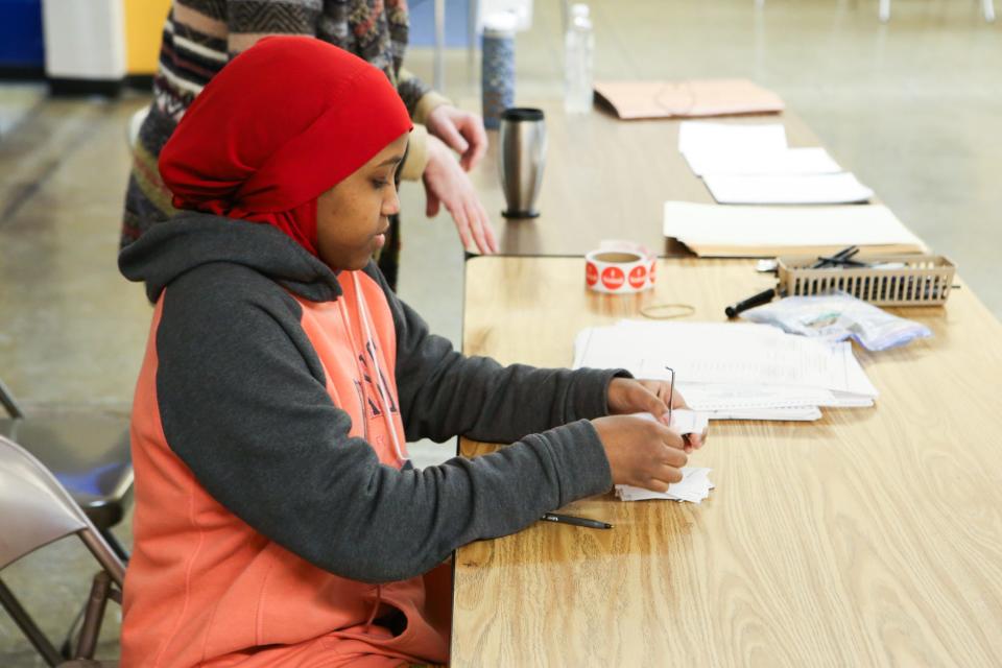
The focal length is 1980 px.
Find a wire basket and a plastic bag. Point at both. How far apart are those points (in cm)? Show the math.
Wire basket: pixel (873, 280), depth ≈ 249.0 cm
Plastic bag: pixel (839, 319), depth ≈ 239.1 cm
Gap in the image plane ≈ 7.8 cm
Depth gap = 249.0 − 239.1 = 9.9 cm
Total distance = √(gap in the image plane² + depth gap²) = √(7.8² + 9.9²) = 12.6 cm
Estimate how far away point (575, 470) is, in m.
1.990
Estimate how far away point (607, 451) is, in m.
2.007
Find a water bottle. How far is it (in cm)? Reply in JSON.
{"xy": [498, 67], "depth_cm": 341.8}
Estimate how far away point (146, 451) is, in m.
1.995
